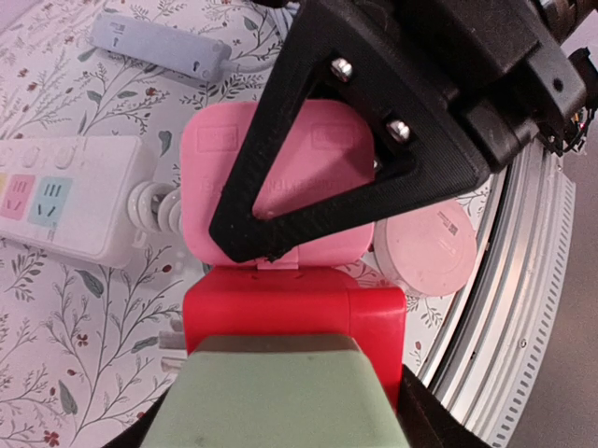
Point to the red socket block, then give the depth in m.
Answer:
[280,313], 0.076 m

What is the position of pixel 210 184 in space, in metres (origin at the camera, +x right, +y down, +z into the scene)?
(-0.027, -0.011, 0.099)

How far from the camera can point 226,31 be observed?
329 millimetres

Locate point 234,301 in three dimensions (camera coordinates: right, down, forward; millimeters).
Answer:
(-15, 20, 76)

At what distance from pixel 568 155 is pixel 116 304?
25.22 inches

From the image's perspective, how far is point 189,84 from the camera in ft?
0.982

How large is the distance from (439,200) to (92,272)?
26.9 centimetres

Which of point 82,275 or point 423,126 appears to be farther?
point 82,275

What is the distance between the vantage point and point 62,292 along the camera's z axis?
223 millimetres

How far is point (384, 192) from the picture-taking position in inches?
3.22

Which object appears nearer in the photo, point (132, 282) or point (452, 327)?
point (132, 282)

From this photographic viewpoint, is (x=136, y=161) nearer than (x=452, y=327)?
Yes

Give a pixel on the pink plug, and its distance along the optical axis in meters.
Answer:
(210,154), 0.097 meters

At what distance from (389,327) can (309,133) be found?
0.059m

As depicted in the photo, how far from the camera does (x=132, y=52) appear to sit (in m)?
0.275

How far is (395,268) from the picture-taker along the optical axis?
0.833ft

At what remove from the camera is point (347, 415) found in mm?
43

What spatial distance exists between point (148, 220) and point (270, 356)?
119 mm

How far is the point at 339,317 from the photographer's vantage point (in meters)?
0.077
